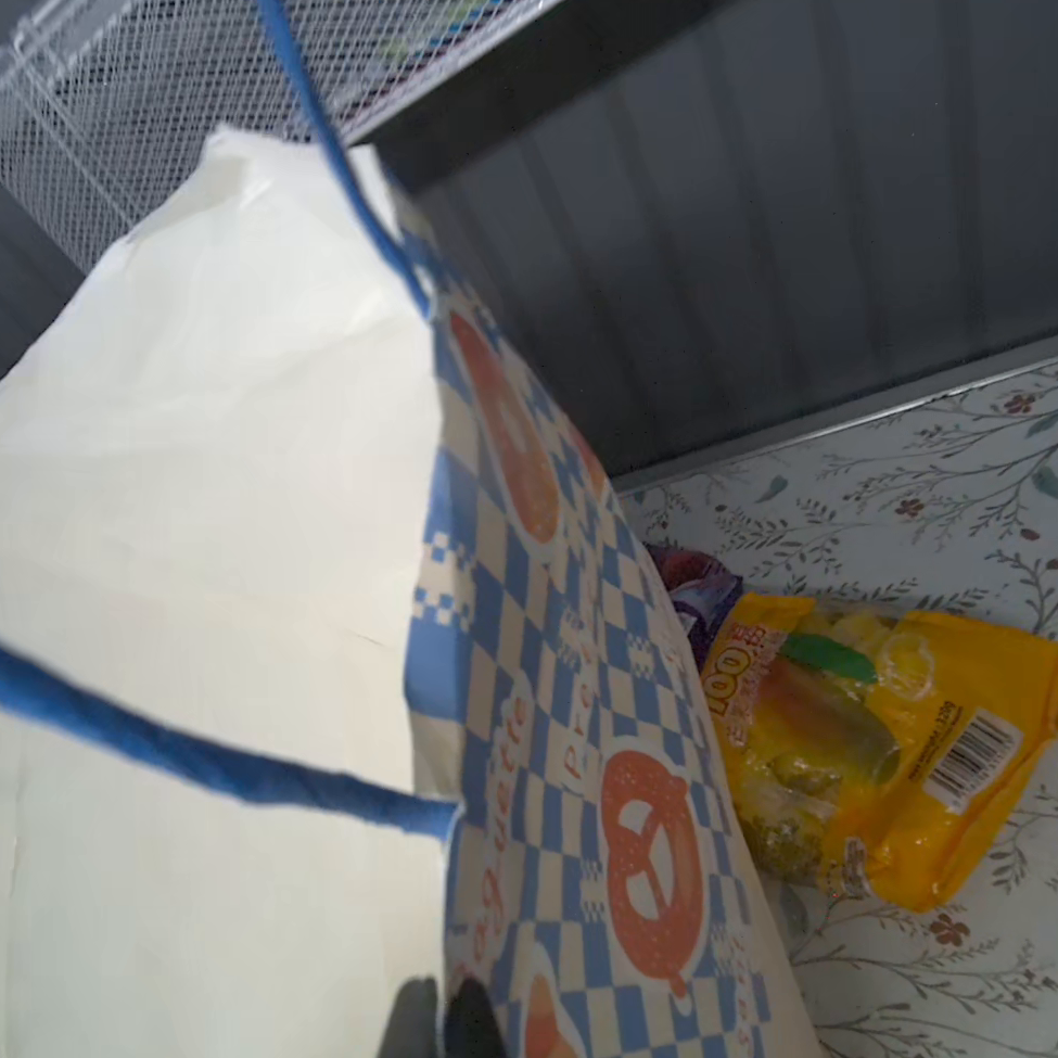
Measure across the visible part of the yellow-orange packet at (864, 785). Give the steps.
True size ≈ 13.8 cm
Endpoints: (839, 889), (908, 614)
Size in pixels = sqrt((908 - 839)^2 + (889 - 614)^2) = 284 px
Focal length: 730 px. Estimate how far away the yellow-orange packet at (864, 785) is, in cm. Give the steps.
Distance = focal length * true size / size in pixels = 730 * 13.8 / 284 = 35.5 cm
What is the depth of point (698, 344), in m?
0.557
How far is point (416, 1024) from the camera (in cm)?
8.2
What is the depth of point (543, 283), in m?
0.537
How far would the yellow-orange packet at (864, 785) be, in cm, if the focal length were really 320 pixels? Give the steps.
Distance = focal length * true size / size in pixels = 320 * 13.8 / 284 = 15.5 cm
